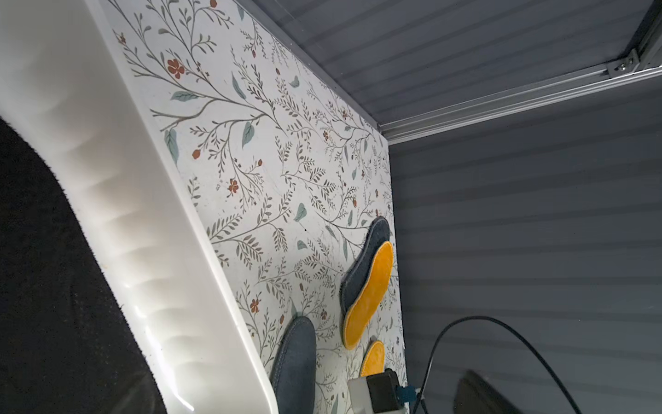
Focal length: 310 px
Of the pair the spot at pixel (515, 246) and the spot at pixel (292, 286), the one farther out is the spot at pixel (515, 246).
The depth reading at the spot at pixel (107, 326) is 0.156 metres.
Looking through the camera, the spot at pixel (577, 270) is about 0.602 metres away.
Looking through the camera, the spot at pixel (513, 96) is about 0.669 metres away.
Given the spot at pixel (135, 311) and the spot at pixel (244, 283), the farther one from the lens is the spot at pixel (244, 283).
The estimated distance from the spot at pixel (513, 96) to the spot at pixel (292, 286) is 0.592 metres.
